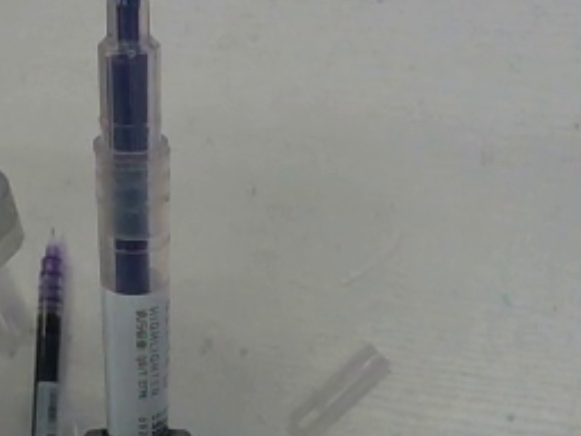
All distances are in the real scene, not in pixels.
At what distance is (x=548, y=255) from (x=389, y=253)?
2.21 inches

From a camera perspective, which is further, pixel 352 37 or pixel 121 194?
pixel 352 37

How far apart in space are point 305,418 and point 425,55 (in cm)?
15.1

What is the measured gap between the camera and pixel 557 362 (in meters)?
0.33

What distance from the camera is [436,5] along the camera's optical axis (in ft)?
1.25

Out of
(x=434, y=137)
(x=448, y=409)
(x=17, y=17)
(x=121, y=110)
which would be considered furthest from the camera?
(x=17, y=17)

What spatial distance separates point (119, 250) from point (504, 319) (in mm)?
239

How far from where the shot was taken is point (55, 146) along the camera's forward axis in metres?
0.38

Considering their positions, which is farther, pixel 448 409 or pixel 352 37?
pixel 352 37

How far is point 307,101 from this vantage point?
1.227 feet

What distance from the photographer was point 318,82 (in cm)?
37.5

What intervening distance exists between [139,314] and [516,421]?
23.1 centimetres

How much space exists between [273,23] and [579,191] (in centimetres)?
13.9

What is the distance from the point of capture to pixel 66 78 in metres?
0.39

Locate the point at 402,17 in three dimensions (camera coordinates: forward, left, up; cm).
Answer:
(38.0, -4.3, 7.9)

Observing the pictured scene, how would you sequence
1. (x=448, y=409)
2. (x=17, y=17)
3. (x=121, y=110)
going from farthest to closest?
(x=17, y=17)
(x=448, y=409)
(x=121, y=110)

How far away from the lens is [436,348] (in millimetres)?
336

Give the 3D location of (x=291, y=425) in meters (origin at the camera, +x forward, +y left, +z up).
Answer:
(0.332, 0.000, -0.078)

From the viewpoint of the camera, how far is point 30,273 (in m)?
0.36

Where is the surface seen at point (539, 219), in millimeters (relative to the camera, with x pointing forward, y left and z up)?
(347, -90, -1)

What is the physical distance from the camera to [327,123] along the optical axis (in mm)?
369

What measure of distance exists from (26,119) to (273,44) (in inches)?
4.38

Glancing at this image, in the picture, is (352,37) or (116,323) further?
(352,37)
